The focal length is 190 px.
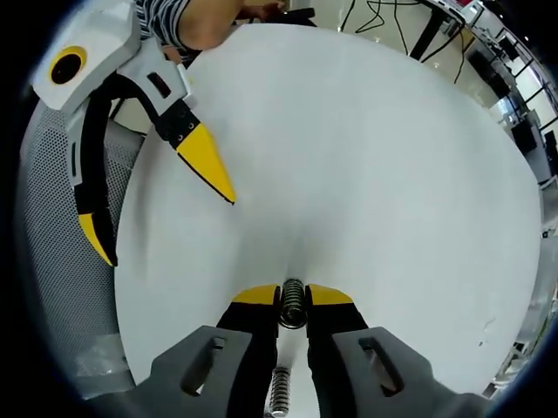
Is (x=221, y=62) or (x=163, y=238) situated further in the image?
(x=221, y=62)

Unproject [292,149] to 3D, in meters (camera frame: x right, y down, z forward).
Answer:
(0.006, -0.050, 0.157)

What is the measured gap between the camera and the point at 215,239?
144mm

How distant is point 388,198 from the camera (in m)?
0.148

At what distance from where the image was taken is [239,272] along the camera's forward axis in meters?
0.139

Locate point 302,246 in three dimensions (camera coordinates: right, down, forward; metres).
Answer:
(0.013, 0.032, 0.142)

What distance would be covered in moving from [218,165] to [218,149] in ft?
0.239

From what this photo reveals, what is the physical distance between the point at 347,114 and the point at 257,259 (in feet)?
0.530

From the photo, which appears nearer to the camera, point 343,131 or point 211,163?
point 211,163

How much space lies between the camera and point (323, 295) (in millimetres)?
87

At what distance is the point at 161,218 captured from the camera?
0.148m

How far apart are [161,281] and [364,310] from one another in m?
0.187

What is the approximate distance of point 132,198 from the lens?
15.2 centimetres

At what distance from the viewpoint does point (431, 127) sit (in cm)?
16.3

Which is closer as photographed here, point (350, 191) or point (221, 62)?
point (350, 191)

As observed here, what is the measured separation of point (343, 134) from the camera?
0.159 m

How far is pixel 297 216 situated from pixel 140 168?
18.1cm

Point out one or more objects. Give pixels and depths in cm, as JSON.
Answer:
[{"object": "coiled metal spring", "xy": [292, 310], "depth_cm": 8.9}]
